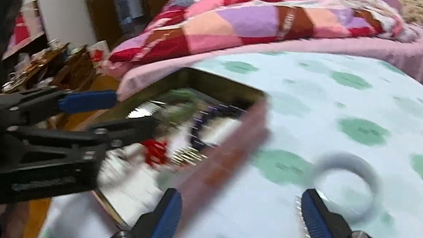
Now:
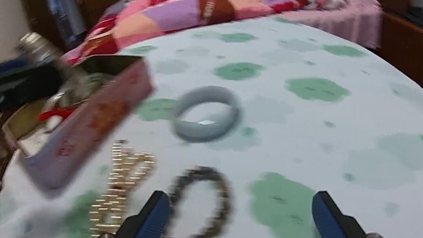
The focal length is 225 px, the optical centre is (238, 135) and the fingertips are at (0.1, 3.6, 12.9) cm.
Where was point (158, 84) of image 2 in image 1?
[276, 128]
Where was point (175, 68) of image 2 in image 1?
[290, 106]
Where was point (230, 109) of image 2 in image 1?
[367, 187]
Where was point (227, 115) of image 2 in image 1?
[365, 194]
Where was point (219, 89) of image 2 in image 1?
[357, 159]
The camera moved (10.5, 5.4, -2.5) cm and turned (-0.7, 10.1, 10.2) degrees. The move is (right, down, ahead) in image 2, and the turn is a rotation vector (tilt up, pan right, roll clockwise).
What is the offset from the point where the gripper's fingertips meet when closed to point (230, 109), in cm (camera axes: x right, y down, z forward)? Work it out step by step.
In image 1: (367, 187)
Lens distortion: too large to triangulate
Estimated depth ≈ 21.0 cm
Right of the camera = (x − centre x) × depth / focal length = (230 − 238) × 21.0 / 225 = -0.7 cm
Down from the camera = (y − centre y) × depth / focal length = (109 − 135) × 21.0 / 225 = -2.4 cm
From the fingertips = (right, down, depth) − fingertips = (-0.7, -2.4, 21.0) − (0.1, 3.6, 12.9) = (-0.8, -6.0, 8.1) cm
Between the fingers? no
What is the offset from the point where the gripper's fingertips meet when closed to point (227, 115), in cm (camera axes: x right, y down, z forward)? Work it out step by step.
In image 1: (365, 194)
Lens distortion: too large to triangulate
Estimated depth ≈ 20.6 cm
Right of the camera = (x − centre x) × depth / focal length = (227 − 238) × 20.6 / 225 = -1.0 cm
Down from the camera = (y − centre y) × depth / focal length = (115 − 135) × 20.6 / 225 = -1.8 cm
From the fingertips = (right, down, depth) − fingertips = (-1.0, -1.8, 20.6) − (0.1, 3.6, 12.9) = (-1.1, -5.4, 7.7) cm
Between the fingers? no
